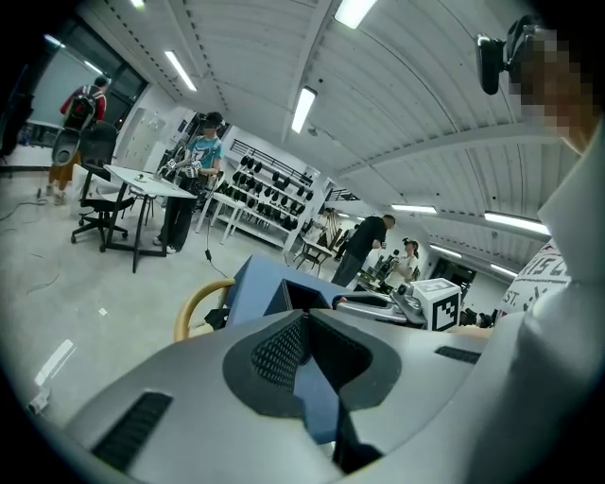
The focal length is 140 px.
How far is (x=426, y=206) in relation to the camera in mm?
2243

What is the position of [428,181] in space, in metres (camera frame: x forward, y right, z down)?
(2.084, 2.385, -1.125)

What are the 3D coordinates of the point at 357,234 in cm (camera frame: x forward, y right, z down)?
(191.3, 75.8, -8.3)

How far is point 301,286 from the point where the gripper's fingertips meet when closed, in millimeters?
158

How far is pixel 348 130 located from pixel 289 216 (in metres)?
2.278

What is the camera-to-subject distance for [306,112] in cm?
168.9

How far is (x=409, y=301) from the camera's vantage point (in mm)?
174

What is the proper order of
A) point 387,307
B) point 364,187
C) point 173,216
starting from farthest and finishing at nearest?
point 364,187 > point 173,216 > point 387,307

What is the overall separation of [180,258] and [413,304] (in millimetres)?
2001

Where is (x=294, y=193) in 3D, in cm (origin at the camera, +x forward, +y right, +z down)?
(353.4, -22.8, -121.9)

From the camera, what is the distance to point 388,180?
9.641 feet

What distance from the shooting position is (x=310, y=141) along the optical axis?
310.6cm

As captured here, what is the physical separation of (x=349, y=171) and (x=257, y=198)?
94.16 inches

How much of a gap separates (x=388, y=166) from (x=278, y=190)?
2494mm

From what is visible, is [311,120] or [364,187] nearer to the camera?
[311,120]

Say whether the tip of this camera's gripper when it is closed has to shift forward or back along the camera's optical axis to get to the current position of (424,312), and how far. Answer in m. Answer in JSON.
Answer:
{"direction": "forward", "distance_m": 0.039}

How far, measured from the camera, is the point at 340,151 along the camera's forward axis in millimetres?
2937

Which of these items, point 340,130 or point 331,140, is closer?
point 340,130

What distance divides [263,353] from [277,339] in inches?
0.45

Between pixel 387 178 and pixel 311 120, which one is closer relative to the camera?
pixel 311 120

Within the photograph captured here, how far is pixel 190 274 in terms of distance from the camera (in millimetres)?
1264

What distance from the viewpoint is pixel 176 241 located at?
4.465ft

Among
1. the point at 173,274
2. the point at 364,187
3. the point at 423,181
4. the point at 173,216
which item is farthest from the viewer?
the point at 364,187

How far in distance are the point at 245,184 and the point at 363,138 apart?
2711 mm

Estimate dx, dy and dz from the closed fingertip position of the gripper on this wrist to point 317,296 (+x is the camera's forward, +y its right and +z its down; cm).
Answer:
(15.9, 1.9, 5.6)

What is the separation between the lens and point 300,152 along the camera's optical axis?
3.735 metres

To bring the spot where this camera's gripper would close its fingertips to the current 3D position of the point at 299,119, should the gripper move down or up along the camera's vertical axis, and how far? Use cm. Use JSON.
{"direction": "up", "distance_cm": 204.5}
